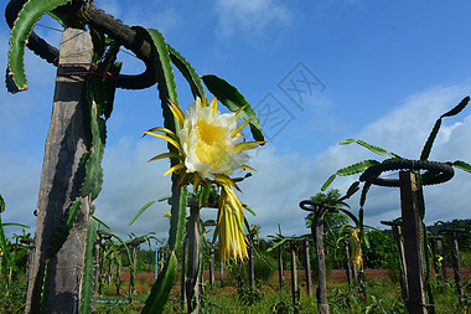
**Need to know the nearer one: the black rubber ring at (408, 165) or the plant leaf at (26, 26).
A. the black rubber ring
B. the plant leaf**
B.

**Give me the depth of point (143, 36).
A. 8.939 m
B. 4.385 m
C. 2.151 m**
C.

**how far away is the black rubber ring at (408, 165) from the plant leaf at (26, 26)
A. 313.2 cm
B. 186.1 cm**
B.

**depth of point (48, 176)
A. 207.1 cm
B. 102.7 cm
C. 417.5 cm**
A.

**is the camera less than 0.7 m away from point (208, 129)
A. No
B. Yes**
A.

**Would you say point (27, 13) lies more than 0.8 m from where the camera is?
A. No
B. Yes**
B.

